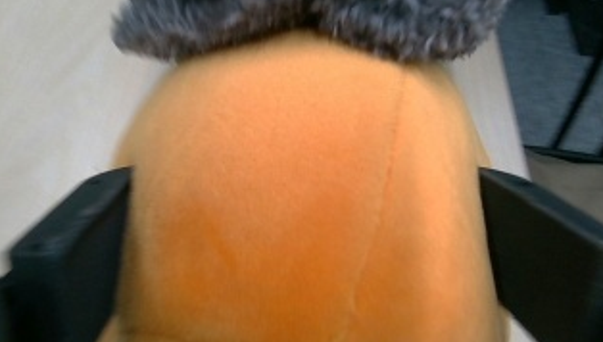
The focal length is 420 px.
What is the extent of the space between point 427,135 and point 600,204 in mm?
285

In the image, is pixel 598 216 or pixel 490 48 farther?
pixel 598 216

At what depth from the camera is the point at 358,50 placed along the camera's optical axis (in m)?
0.093

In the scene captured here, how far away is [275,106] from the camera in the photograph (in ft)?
0.284

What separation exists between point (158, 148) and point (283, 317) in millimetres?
40

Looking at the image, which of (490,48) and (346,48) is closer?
(346,48)

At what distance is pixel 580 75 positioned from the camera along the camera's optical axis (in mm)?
1139

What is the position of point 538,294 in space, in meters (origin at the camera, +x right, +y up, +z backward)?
(0.040, -0.021, -0.075)

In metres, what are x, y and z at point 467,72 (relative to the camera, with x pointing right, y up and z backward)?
(0.093, 0.056, -0.241)

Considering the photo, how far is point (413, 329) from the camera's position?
0.067 metres

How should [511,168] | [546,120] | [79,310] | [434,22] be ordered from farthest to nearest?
[546,120], [511,168], [434,22], [79,310]

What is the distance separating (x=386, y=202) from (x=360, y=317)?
0.75 inches

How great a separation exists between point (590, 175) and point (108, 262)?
1.164ft

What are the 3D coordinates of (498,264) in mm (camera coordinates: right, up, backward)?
(38, -18, -84)

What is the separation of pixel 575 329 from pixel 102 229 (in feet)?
0.254

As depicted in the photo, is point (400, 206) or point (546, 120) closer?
point (400, 206)

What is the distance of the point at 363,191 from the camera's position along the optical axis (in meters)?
0.071

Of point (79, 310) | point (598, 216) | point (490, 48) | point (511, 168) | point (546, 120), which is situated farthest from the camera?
point (546, 120)

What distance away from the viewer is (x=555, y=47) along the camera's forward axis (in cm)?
119.4

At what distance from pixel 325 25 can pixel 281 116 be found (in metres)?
0.024

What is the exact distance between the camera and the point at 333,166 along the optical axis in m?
0.072

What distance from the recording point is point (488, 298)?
8.0cm

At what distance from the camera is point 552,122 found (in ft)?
3.482
